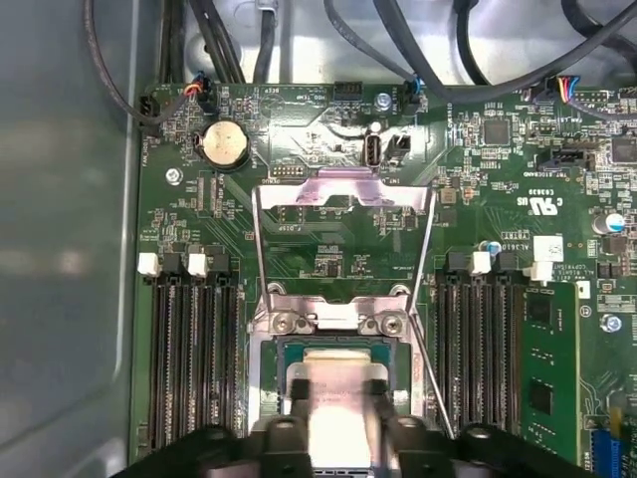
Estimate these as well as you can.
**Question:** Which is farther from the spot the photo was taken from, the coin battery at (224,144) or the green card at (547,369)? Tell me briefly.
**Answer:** The coin battery is the more distant one.

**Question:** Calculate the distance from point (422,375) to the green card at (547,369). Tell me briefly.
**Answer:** Approximately 48 mm.

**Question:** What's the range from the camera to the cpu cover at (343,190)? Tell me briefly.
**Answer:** 130 mm or so.

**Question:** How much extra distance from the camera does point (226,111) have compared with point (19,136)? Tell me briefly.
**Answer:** About 70 mm.

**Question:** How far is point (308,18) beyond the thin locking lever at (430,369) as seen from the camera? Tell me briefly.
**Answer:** I'd say 29 mm.

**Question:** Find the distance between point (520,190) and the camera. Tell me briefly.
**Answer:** The depth is 177 mm.

